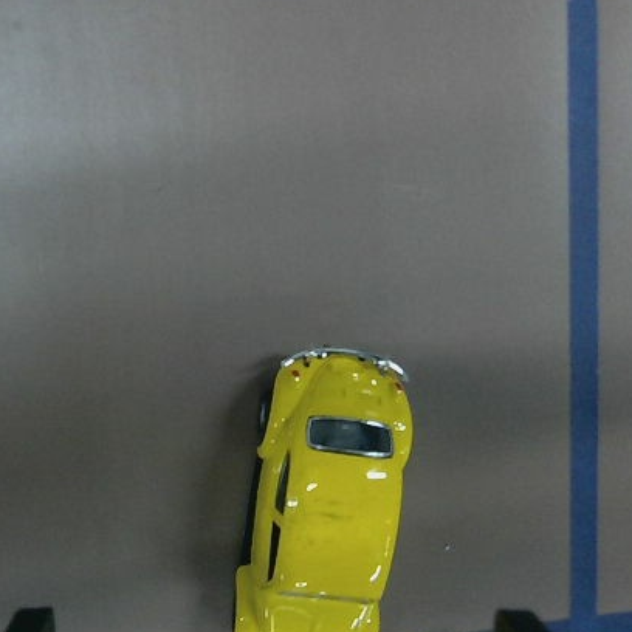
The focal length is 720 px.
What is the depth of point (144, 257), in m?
0.223
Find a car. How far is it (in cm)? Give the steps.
Position in the image: (336, 428)
Edge pixels: (249, 501), (398, 523)
Size in pixels = √((398 - 249)² + (523 - 501)²) = 151 px
Actual size ≈ 4.3 cm
Distance from the camera = focal length × actual size / size in pixels = 720 × 4.3 / 151 = 20.5 cm
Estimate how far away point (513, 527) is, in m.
0.245
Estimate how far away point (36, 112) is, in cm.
21.4
